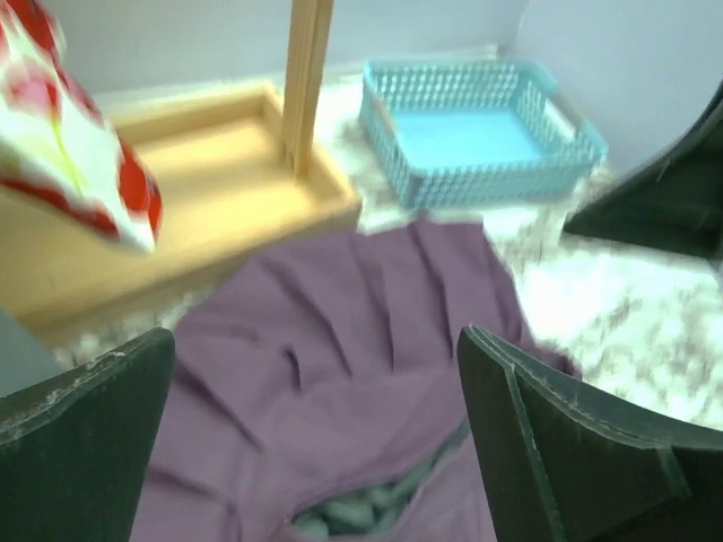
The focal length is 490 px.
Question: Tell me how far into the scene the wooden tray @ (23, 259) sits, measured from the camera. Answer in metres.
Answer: 0.487 metres.

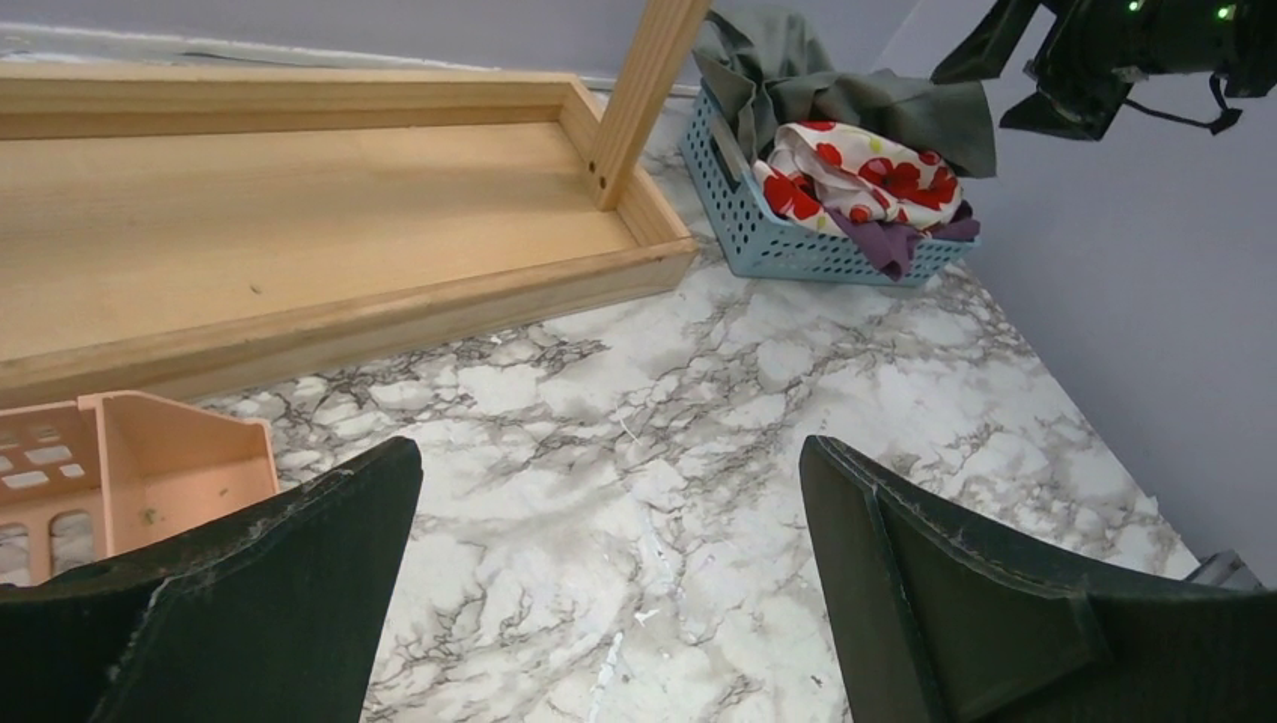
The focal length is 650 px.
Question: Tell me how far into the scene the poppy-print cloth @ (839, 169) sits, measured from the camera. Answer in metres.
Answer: 0.587 metres.

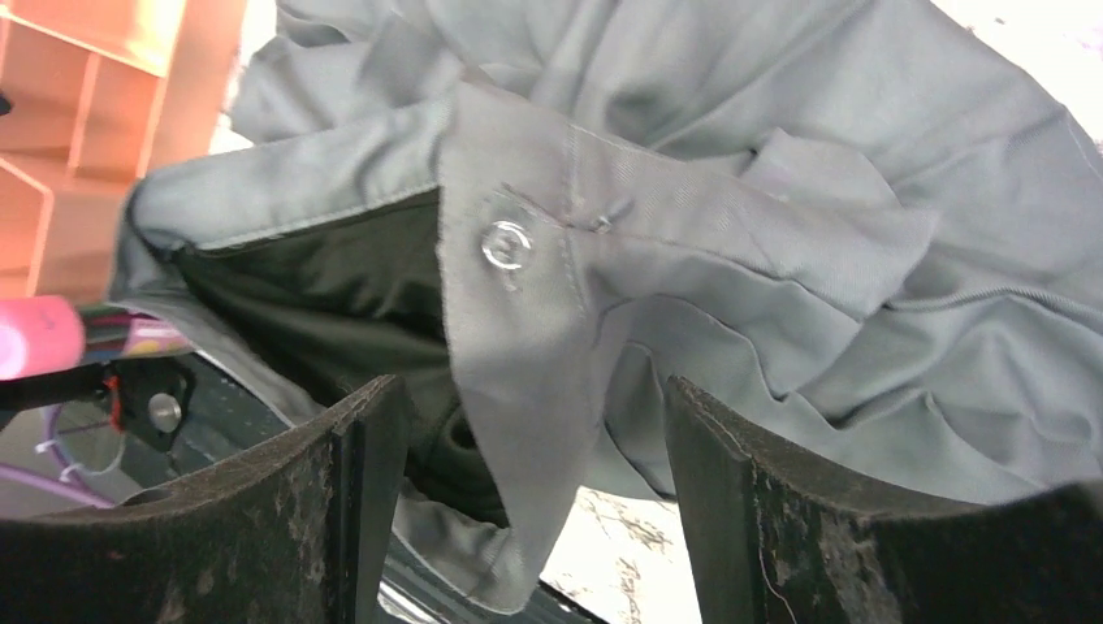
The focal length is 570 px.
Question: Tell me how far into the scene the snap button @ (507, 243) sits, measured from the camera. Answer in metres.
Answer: 0.163 metres.

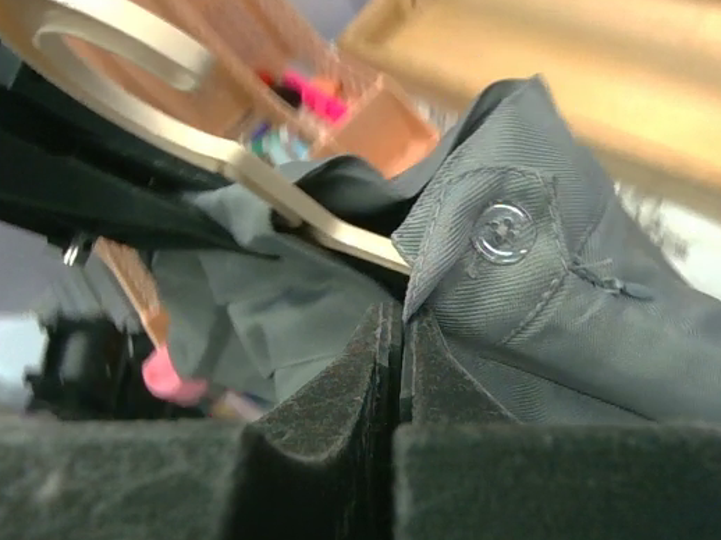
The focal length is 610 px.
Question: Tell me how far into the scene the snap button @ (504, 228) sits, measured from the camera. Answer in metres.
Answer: 0.150 metres.

